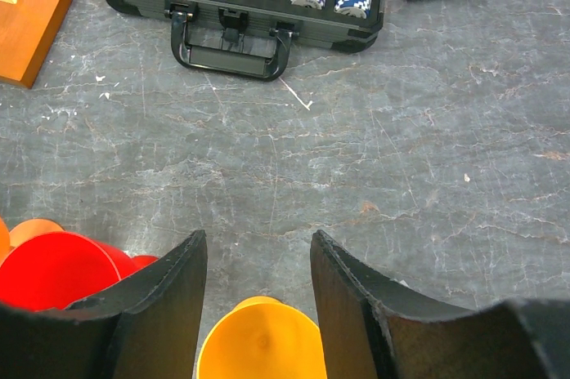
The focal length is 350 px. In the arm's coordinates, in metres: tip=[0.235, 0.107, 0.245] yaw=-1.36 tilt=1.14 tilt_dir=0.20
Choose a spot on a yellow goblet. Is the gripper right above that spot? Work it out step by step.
Yellow goblet: pixel (265, 351)
Going straight down, the gripper lands at: (256, 267)
Offset right in the picture ≈ 0.005 m
Offset up in the picture ≈ -0.059 m
Picture right, in the arm's axes = (cos(yaw), sin(yaw)) = (cos(-1.36), sin(-1.36)) = (0.209, -0.978)
Picture up, in the arm's axes = (-sin(yaw), cos(yaw)) = (0.978, 0.209)
Move = offset right * picture right + offset up * picture up = 0.005 * (0.209, -0.978) + (-0.059) * (0.978, 0.209) = (-0.057, -0.017) m
Target = tip + move = (0.235, 0.107) + (-0.057, -0.017) = (0.178, 0.090) m
Length of the move = sqrt((-0.057)^2 + (-0.017)^2) = 0.059 m
Lined up (within 0.02 m)? 0.059 >= 0.02, so no
